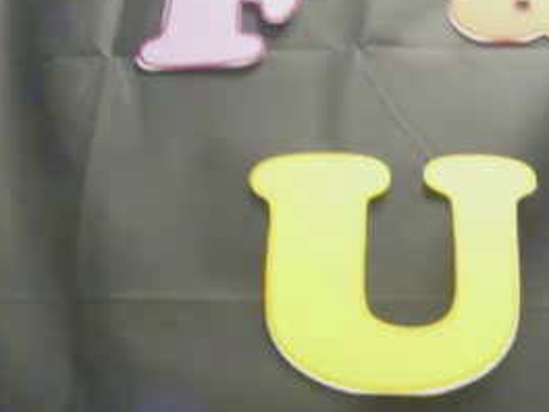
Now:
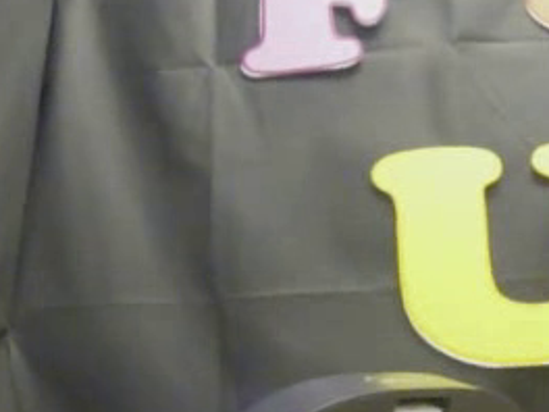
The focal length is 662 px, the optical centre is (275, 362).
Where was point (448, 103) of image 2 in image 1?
[344, 108]
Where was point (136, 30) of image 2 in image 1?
[40, 16]
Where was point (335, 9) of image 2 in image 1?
[244, 4]
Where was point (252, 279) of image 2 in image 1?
[112, 281]
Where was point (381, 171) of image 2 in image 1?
[260, 175]
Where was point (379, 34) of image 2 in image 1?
[285, 32]
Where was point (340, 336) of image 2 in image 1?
[198, 346]
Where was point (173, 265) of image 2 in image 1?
[36, 260]
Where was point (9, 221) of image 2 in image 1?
out of view
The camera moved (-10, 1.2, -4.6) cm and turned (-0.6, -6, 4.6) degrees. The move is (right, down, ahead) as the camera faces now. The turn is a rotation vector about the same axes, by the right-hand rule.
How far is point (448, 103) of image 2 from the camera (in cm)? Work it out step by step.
In image 1: (344, 108)
Lens distortion: too large to triangulate
Depth by eye ≈ 86.2 cm
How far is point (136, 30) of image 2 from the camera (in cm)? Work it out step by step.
In image 1: (40, 16)
Lens distortion: too large to triangulate
Depth by eye ≈ 101.6 cm
